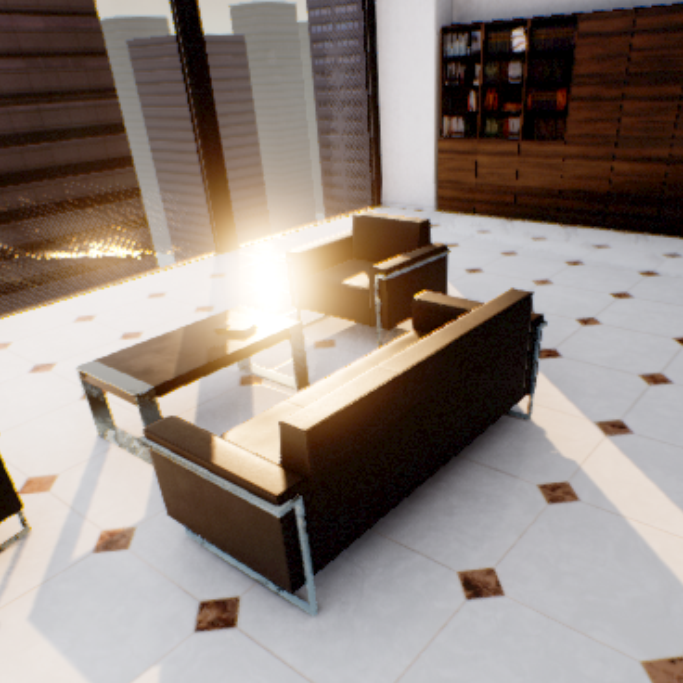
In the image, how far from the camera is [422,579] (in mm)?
2308

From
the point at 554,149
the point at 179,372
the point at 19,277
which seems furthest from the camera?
the point at 19,277

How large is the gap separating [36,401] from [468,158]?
6350 millimetres

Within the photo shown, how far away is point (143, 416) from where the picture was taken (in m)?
3.14

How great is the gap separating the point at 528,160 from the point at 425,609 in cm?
685

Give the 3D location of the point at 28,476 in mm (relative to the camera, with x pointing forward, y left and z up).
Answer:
(3277, 1699, -756)

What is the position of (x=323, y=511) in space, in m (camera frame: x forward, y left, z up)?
(2.12, 0.06, -0.63)

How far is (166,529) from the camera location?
2.75 metres

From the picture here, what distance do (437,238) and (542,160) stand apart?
1.65 meters

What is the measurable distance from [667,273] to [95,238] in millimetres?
66879

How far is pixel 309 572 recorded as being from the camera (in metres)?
2.09

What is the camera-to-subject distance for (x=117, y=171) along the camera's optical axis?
66397mm

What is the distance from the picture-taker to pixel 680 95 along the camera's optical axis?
6524 millimetres

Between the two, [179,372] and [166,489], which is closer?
[166,489]

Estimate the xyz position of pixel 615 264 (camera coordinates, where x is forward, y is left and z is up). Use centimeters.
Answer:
(612, -281, 75)

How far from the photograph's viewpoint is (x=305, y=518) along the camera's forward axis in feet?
6.71

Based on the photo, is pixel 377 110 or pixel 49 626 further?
pixel 377 110

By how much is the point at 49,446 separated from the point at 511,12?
7.35 m

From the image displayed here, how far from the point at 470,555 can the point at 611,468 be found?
101 centimetres

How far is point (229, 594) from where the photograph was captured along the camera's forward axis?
7.63 feet

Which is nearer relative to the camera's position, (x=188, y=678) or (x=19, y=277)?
(x=188, y=678)

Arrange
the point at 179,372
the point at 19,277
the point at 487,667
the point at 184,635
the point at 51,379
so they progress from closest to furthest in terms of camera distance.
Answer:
the point at 487,667, the point at 184,635, the point at 179,372, the point at 51,379, the point at 19,277

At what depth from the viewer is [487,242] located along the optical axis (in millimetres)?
7249
